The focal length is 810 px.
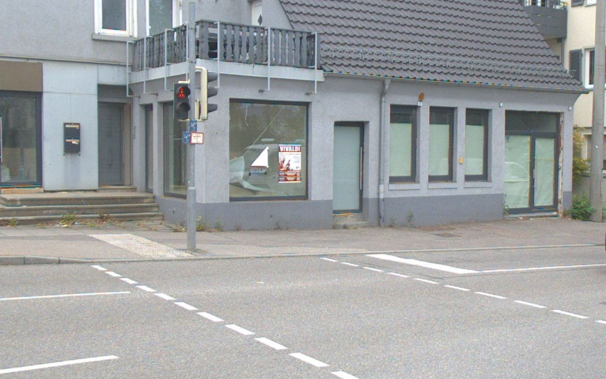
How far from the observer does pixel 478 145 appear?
21931mm

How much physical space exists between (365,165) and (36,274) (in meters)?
10.0

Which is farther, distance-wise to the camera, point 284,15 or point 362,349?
point 284,15

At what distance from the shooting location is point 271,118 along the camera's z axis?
21116mm

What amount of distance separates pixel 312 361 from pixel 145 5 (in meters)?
15.8

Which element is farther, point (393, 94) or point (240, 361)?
point (393, 94)

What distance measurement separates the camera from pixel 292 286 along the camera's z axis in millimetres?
11070

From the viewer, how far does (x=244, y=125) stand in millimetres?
22519

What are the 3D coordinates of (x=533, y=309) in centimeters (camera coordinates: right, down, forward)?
(285, 141, 987)

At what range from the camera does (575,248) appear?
59.1 feet

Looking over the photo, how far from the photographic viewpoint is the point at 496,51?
23.2m

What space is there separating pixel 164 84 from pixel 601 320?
41.4 ft

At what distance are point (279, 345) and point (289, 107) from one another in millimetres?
13434

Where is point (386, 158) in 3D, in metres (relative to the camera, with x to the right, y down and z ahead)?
(2.07, -0.74, 20.00)

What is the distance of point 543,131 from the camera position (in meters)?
23.2

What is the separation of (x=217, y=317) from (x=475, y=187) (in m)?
14.2

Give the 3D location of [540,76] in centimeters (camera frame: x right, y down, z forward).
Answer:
(682, -311, 2301)

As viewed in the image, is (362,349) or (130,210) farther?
(130,210)

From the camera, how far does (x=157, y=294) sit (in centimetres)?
1020

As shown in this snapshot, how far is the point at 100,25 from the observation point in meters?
20.6

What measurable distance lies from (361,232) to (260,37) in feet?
15.8

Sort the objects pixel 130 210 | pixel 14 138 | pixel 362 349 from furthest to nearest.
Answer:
pixel 14 138, pixel 130 210, pixel 362 349

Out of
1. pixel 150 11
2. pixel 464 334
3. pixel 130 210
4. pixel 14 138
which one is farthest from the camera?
pixel 14 138
